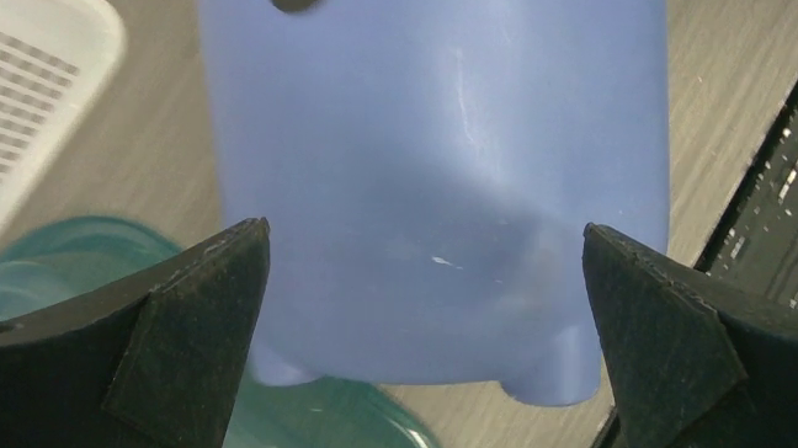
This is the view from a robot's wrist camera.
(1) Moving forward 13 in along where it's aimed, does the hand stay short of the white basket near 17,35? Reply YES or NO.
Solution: NO.
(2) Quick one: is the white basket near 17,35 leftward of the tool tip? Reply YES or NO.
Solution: YES.
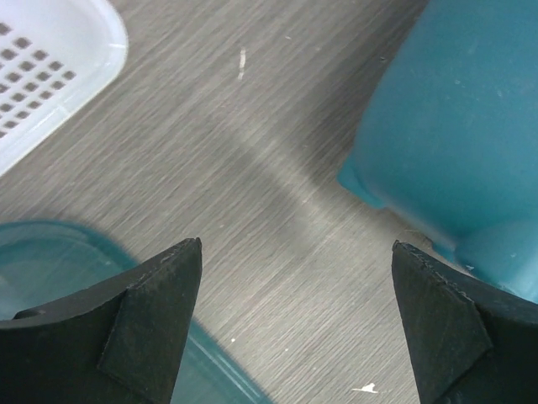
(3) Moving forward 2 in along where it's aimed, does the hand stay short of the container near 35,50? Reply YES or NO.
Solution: YES.
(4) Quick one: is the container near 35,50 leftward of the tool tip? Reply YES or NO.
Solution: YES.
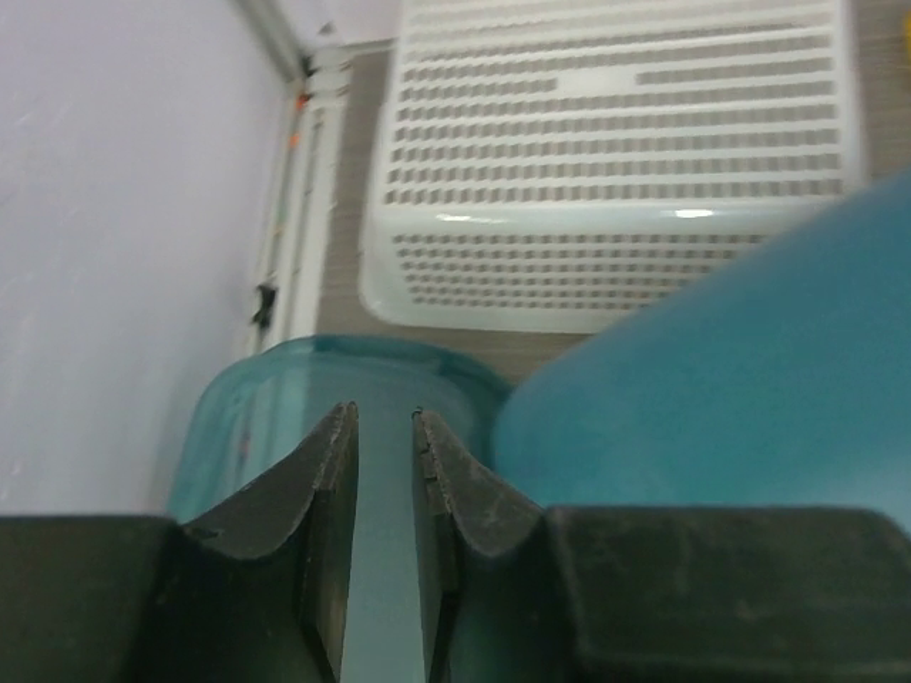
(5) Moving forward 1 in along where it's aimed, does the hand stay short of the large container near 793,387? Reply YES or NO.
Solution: YES.
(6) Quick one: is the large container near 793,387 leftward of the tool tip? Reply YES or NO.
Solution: NO.
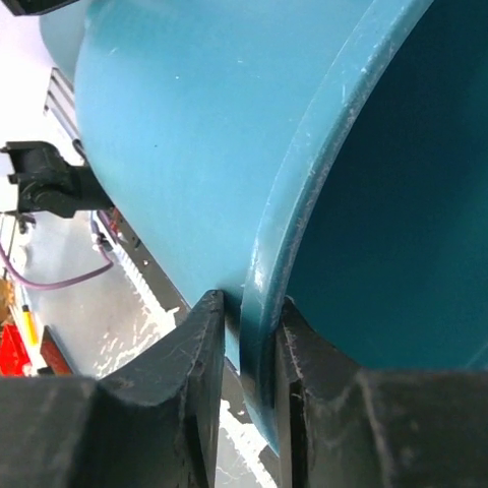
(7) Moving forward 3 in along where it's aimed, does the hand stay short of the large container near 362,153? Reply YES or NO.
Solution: YES.
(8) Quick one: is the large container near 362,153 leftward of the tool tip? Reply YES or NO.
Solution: NO.
